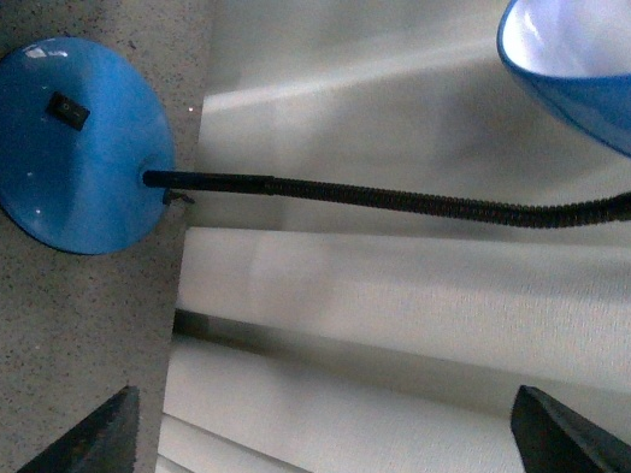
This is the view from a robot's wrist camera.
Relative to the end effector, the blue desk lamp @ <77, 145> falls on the left.
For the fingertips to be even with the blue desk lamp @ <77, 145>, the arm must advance 22.8 cm.
